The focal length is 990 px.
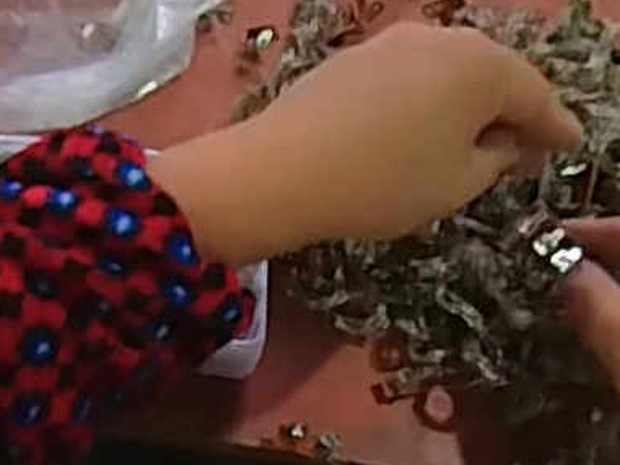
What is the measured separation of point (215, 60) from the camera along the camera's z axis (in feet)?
1.686

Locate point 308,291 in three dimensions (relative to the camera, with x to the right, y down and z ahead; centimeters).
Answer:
(-0.3, 2.7, 45.1)

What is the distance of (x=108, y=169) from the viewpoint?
303 mm

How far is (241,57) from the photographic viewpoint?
0.520m

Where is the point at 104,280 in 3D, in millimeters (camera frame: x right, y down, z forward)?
(-62, 14, 292)

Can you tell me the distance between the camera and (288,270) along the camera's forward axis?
1.481 feet

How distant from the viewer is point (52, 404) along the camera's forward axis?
0.294 meters

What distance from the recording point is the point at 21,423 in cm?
29.3

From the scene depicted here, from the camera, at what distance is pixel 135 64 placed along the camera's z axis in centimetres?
48.0

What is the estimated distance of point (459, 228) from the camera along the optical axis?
449 mm

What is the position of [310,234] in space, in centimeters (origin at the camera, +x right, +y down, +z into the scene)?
(-0.2, 0.1, 33.7)

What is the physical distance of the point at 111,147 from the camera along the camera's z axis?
307 millimetres
